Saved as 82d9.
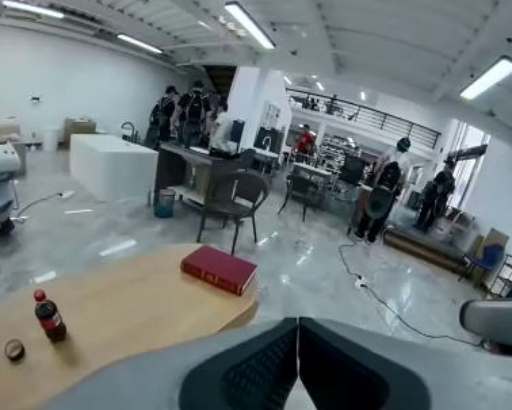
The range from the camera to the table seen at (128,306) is 0.59 meters.
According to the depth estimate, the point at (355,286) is 1.72 meters from the camera.
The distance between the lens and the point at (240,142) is 4.62 meters.
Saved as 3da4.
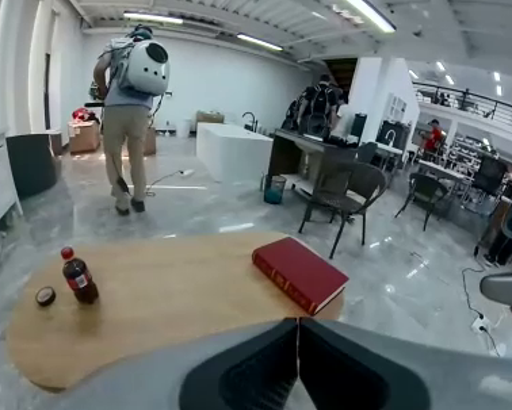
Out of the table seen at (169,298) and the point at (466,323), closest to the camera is the table seen at (169,298).
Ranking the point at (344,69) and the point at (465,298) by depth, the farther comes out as the point at (344,69).
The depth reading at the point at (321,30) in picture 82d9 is 2.30 meters.
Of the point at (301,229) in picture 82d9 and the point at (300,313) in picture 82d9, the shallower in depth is the point at (300,313) in picture 82d9.
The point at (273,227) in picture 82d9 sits 2.62 meters from the camera.
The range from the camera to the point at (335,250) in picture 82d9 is 2.37 meters.
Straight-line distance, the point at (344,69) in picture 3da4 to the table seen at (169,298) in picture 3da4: 6.25 meters.
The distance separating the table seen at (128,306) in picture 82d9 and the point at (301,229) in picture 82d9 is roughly 2.46 meters.
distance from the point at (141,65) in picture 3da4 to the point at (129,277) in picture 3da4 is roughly 1.31 meters
